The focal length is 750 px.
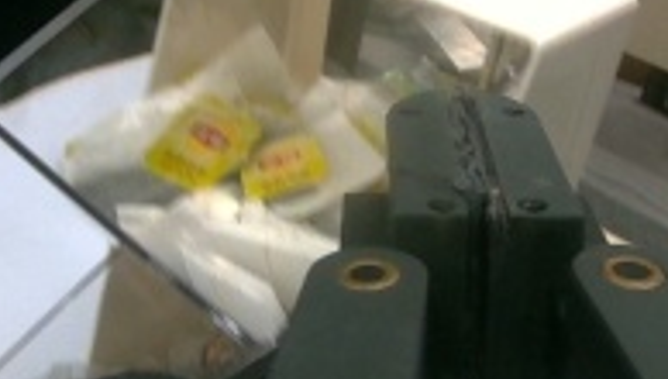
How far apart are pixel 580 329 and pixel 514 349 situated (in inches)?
0.50

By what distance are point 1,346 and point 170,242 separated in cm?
26.1

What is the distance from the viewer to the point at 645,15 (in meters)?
1.51

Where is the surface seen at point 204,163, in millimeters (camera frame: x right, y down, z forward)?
(-41, -9, 242)

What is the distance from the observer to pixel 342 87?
27.8cm

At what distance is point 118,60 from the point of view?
0.835 ft

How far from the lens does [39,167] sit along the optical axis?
0.648 ft

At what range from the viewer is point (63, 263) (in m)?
0.45

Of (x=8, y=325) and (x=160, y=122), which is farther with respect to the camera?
(x=8, y=325)

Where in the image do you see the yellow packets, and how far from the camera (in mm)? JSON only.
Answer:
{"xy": [239, 153], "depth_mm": 247}

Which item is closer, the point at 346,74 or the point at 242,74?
the point at 242,74

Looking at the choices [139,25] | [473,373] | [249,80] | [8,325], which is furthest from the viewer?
[8,325]

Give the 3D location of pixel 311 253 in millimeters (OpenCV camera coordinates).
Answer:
(-5, 15, 183)

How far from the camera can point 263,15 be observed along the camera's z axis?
0.29 metres

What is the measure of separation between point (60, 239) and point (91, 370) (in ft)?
0.58

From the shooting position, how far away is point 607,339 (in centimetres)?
6.4

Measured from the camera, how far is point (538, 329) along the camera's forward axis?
0.08 m

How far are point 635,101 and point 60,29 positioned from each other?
2.07 metres
